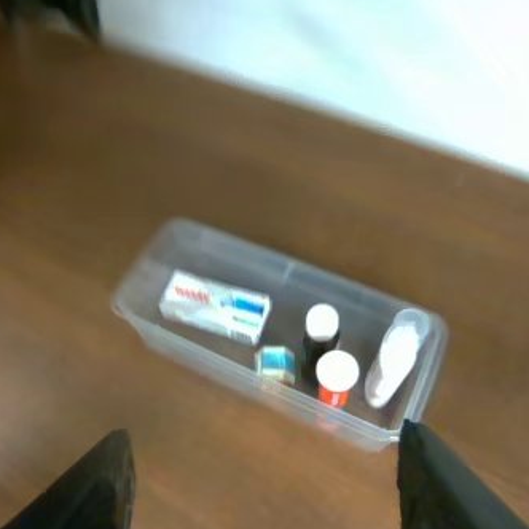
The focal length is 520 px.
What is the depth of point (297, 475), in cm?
52.0
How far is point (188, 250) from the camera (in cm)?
63.5
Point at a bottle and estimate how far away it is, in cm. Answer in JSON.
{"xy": [322, 316], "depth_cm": 48.6}
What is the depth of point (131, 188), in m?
0.75
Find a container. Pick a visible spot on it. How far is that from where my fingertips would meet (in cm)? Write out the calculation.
Where the fingertips would meet: at (244, 457), depth ≈ 9.5 cm
Container: at (192, 247), depth ≈ 63.4 cm
Ahead = object depth − fingertip depth = 63.4 − 9.5 = 53.9 cm
Right of the fingertips ≈ -6.6 cm
Down from the fingertips ≈ -5.9 cm
Total distance = √(ahead² + right² + down²) = √(53.9² + (-6.6)² + (-5.9)²) = 54.6 cm
